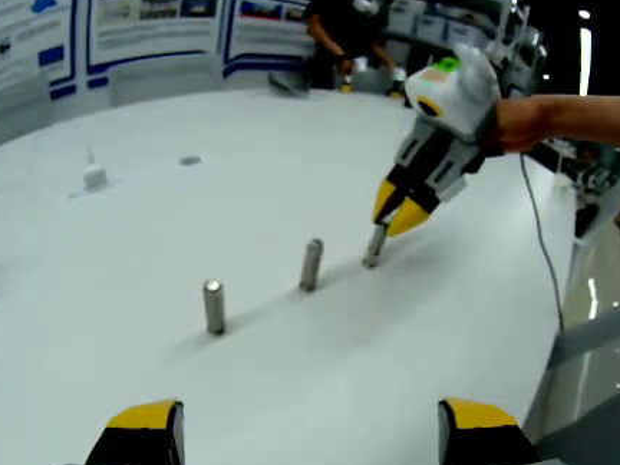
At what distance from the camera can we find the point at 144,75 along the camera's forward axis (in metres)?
0.818

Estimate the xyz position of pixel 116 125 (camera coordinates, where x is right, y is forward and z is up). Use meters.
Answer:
(-0.496, 0.645, 0.291)

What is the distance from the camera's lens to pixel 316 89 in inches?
51.75

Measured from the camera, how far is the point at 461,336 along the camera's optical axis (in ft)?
0.918

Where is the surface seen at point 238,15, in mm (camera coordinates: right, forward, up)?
(-511, 1806, 1635)

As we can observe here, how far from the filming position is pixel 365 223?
0.422 metres

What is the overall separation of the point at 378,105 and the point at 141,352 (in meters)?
1.301

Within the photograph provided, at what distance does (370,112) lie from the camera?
1069mm

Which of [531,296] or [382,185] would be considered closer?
[382,185]

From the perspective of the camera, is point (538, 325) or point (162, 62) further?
point (162, 62)

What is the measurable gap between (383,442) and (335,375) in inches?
2.74

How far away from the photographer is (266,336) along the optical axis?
0.815 ft

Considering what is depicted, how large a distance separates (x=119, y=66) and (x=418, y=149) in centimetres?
97.1

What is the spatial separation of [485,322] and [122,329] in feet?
1.247

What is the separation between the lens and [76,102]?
1.418 m

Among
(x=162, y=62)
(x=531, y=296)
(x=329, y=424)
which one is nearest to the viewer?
(x=329, y=424)

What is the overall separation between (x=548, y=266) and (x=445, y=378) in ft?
1.243

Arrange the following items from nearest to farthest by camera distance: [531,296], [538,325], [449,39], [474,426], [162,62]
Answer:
[474,426] → [538,325] → [531,296] → [162,62] → [449,39]

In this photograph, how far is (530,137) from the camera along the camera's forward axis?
0.249 metres

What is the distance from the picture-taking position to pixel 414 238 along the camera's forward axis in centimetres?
41.2

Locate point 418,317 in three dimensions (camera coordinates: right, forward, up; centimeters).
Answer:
(11.3, 29.4, -8.7)

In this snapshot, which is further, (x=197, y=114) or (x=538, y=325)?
(x=197, y=114)

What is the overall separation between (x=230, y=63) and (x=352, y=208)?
2146mm
